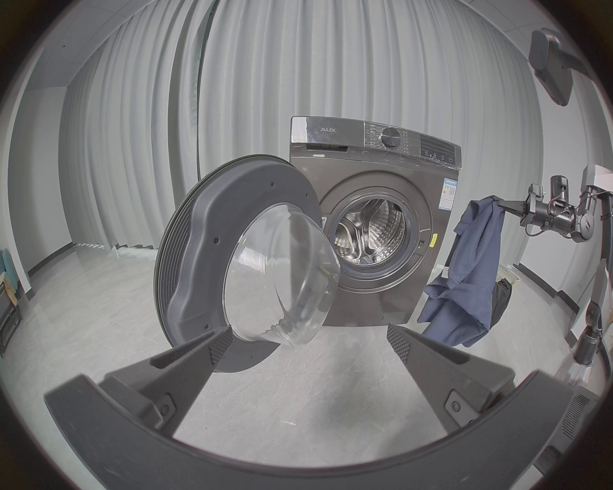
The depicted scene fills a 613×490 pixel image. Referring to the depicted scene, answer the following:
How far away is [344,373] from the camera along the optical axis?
535 mm

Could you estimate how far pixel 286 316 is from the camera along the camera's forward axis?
9.54 inches

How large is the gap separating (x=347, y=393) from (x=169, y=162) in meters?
1.53

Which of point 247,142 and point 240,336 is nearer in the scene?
point 240,336

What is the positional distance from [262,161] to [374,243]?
30.30 inches

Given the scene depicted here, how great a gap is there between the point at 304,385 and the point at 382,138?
33.75 inches

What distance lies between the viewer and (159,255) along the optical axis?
0.15 m

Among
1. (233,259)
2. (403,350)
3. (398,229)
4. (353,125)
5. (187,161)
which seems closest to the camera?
(403,350)

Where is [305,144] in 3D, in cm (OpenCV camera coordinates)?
(-0.2, -28.8, 43.6)

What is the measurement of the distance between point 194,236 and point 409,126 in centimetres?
126.9

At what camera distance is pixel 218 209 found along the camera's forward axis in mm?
182

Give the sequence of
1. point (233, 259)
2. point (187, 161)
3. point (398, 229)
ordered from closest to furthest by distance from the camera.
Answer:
point (233, 259), point (398, 229), point (187, 161)

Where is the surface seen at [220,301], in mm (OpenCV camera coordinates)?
(-121, 81, 212)

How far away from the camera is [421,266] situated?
583 millimetres

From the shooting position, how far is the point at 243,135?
2.788ft

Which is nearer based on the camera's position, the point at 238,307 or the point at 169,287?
the point at 169,287

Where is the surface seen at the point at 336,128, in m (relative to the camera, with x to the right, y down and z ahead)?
(0.088, -0.335, 0.412)

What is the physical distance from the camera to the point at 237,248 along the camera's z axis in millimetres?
225

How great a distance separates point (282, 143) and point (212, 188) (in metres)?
0.88

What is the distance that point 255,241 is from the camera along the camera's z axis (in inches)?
9.32

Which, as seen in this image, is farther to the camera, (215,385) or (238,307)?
(215,385)

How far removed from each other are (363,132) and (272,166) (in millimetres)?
340

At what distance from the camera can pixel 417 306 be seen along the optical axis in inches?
33.58
